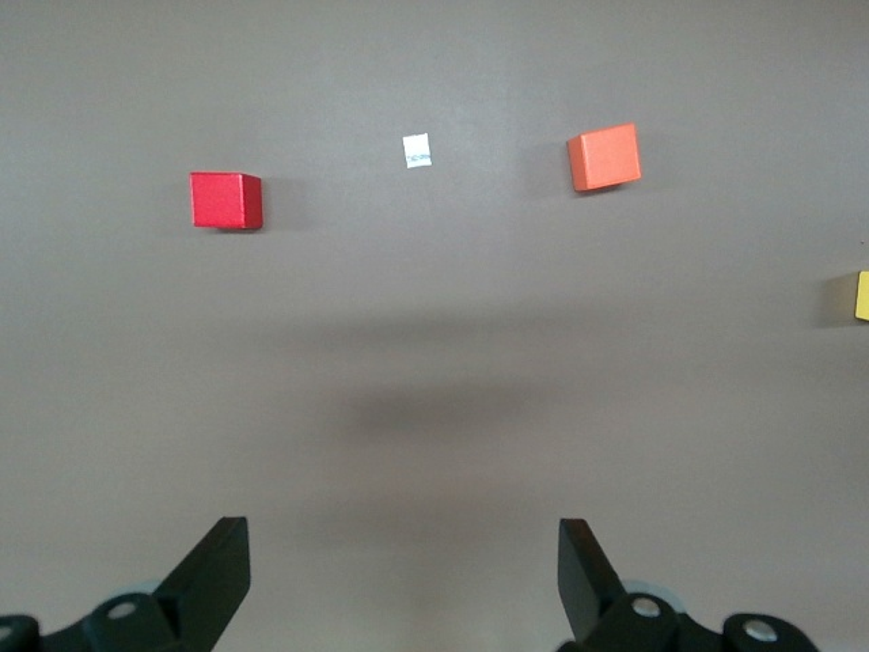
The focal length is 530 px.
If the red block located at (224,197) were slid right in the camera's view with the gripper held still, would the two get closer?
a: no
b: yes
b
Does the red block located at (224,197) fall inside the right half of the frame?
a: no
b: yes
a
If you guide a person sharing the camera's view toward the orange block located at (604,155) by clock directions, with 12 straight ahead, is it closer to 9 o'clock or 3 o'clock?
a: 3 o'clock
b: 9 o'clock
a
